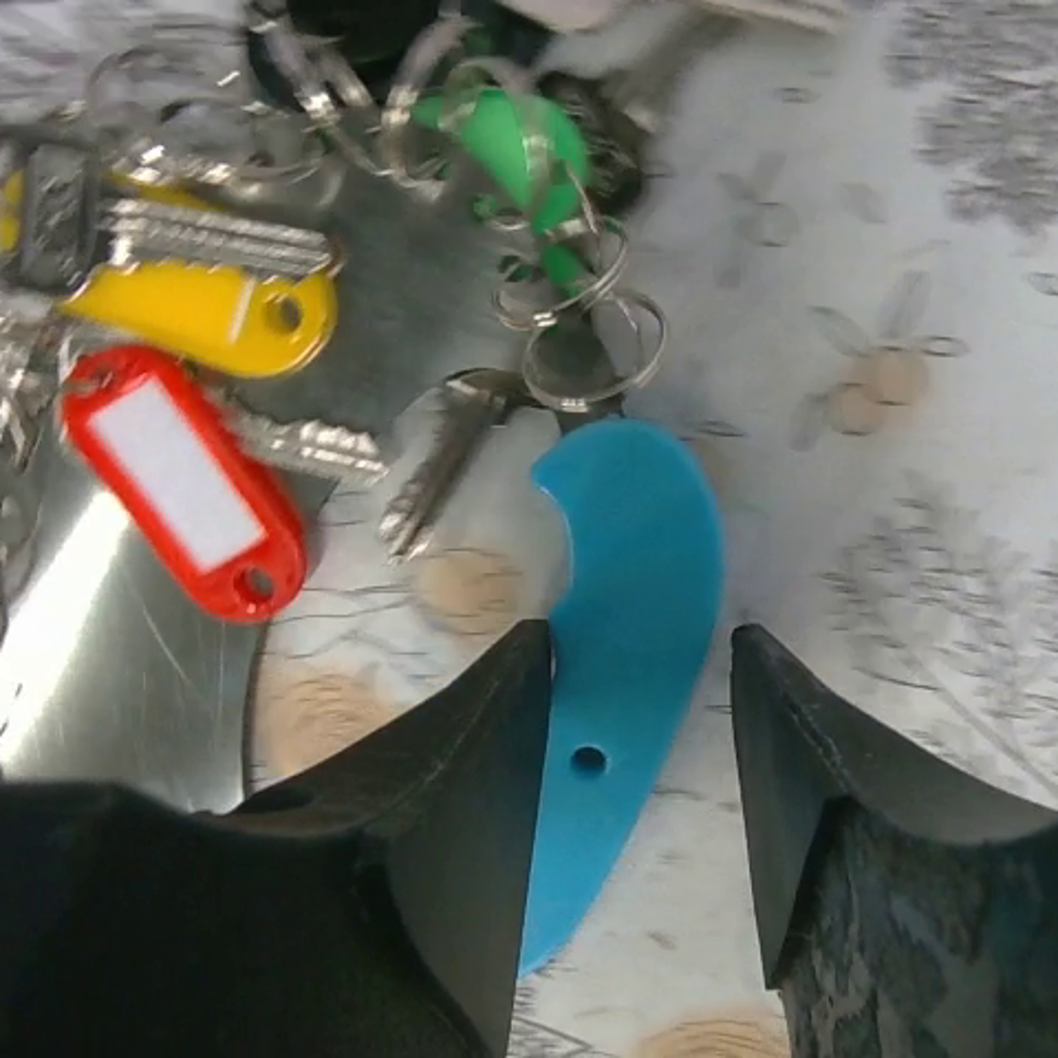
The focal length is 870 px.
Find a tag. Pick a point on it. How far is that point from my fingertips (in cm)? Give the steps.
Where the fingertips would meet: at (640, 647), depth ≈ 14.9 cm
Tag: at (212, 512), depth ≈ 13.6 cm
Ahead = object depth − fingertip depth = 13.6 − 14.9 = -1.3 cm
Right of the fingertips ≈ -6.8 cm
Down from the fingertips ≈ -2.3 cm
Distance = √(ahead² + right² + down²) = √((-1.3)² + (-6.8)² + (-2.3)²) = 7.3 cm
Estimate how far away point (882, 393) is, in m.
0.141
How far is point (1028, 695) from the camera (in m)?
0.152
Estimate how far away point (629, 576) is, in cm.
13.9
